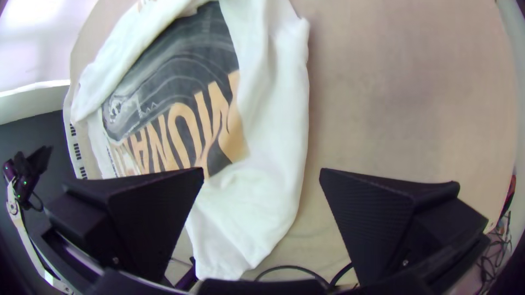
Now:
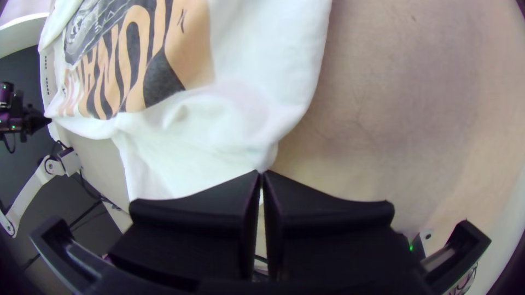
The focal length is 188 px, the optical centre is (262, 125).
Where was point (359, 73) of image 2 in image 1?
[336, 134]
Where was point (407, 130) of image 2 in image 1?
[377, 159]
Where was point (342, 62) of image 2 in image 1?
[324, 130]
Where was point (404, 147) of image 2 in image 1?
[379, 170]
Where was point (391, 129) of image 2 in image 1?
[366, 161]
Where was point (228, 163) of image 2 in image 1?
[267, 203]
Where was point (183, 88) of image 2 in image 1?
[231, 162]
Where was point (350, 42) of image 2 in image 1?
[327, 117]
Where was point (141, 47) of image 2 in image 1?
[193, 135]
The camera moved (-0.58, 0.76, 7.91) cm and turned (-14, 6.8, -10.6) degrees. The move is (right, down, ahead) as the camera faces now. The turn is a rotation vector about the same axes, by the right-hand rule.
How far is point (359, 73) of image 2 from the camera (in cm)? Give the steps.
Match in image 1: (336, 134)
Lens distortion: too large to triangulate
Depth by eye: about 9.6 cm
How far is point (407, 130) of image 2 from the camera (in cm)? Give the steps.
Match in image 1: (377, 159)
Lens distortion: too large to triangulate
Depth by eye: about 9.7 cm
